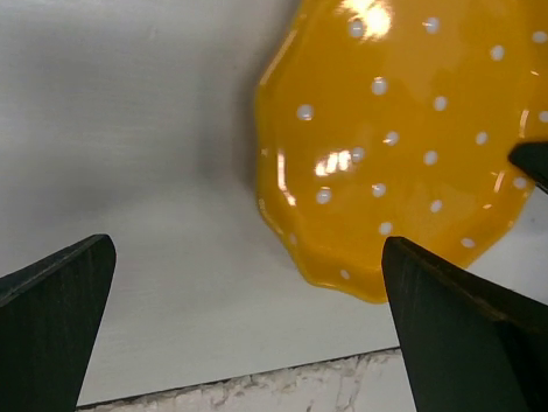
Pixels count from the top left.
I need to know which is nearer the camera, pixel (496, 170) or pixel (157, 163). pixel (157, 163)
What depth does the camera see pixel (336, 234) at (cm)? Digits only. 24.1
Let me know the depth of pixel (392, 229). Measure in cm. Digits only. 25.4
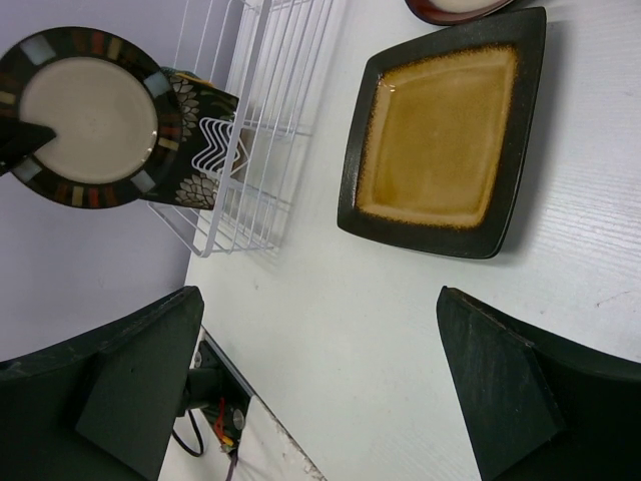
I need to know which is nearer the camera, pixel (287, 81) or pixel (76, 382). pixel (76, 382)
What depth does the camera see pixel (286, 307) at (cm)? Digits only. 53.5
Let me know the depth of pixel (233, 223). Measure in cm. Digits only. 68.4
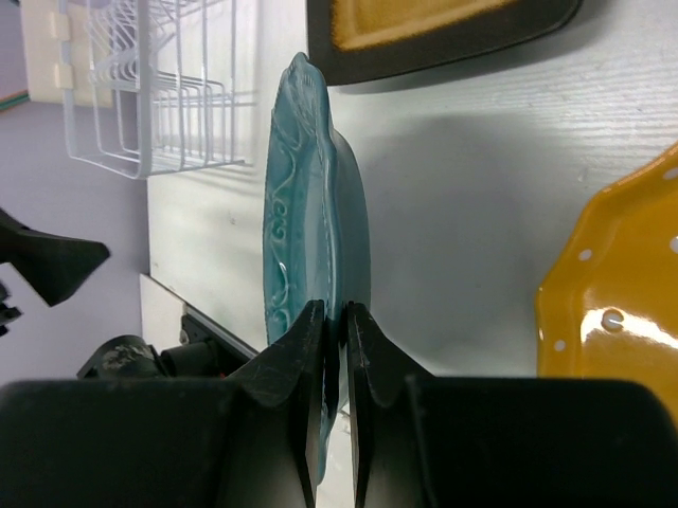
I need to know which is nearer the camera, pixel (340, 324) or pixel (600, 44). pixel (340, 324)
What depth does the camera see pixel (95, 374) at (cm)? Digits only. 44.8
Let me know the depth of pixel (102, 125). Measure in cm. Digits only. 64.2
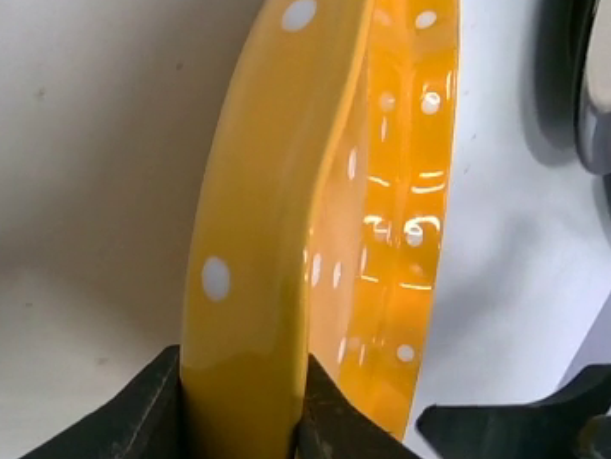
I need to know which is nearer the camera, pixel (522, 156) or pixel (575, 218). pixel (522, 156)
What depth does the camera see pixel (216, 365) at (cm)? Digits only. 11.3
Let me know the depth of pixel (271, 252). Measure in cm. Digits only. 10.7
